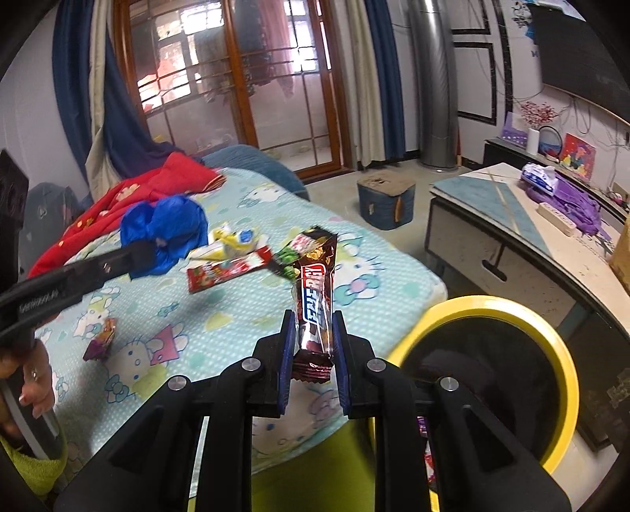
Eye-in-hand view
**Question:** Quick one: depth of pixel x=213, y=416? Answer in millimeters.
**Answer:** It's about 53 mm away.

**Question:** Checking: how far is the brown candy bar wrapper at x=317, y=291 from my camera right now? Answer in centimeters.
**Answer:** Roughly 12.2 cm from the viewpoint.

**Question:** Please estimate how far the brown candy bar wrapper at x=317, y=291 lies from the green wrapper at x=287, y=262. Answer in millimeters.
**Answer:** Roughly 155 mm.

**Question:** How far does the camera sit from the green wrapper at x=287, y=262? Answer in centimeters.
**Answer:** Its depth is about 27.4 cm.

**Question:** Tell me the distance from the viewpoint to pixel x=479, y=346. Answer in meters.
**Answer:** Looks like 0.276 m.

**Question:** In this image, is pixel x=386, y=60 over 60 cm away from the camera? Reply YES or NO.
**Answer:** YES

